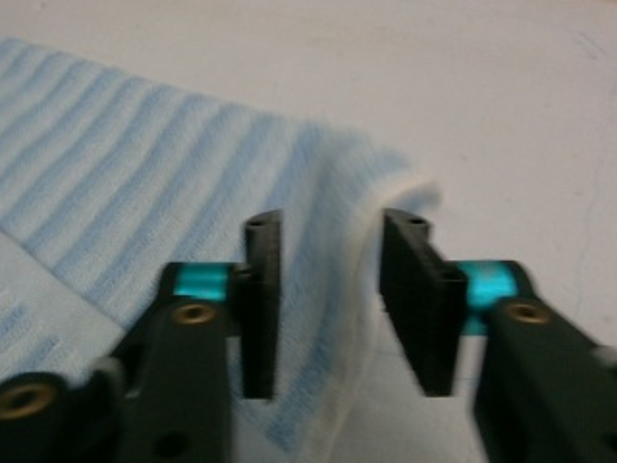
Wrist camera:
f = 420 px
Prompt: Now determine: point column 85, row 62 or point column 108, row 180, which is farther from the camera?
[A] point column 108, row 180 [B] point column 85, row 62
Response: B

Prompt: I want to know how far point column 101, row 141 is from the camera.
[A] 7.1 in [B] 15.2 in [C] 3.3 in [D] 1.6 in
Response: A

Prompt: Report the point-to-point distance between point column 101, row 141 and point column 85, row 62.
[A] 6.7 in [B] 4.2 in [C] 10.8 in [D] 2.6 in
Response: D

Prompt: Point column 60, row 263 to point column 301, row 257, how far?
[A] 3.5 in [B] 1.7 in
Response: A

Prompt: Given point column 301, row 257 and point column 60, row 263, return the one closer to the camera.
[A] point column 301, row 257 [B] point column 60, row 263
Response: A

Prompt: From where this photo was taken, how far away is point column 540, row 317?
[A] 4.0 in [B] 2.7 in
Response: B

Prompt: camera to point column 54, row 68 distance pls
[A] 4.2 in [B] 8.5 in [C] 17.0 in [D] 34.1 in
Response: B

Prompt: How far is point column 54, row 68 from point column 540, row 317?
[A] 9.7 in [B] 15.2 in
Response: A

